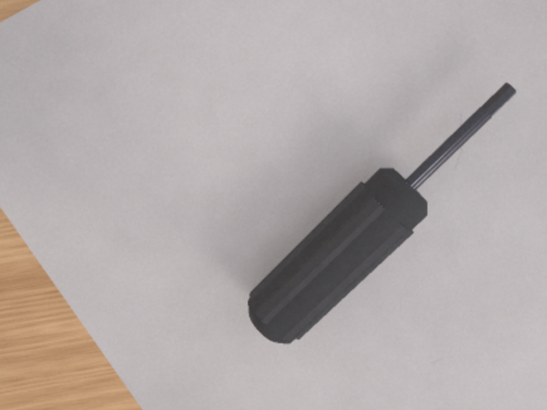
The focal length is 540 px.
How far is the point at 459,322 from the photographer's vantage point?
202 millimetres

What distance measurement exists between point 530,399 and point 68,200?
19.4cm

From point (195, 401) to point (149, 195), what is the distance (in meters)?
0.088

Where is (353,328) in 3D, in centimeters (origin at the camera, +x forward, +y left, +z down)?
(20.3, -3.1, 4.7)

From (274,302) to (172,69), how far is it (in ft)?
0.267

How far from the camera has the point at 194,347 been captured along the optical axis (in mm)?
205

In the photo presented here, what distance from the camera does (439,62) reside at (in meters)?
0.172

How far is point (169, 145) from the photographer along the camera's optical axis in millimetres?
181

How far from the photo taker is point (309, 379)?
0.210 m

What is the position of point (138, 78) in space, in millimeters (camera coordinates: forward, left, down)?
(174, 43, -40)

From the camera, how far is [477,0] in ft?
0.546

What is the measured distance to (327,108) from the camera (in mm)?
177

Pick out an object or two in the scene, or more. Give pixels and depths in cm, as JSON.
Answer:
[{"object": "screwdriver", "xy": [352, 240], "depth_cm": 16.8}]

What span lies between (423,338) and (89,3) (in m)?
0.164

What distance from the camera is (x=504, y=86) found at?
0.162 meters
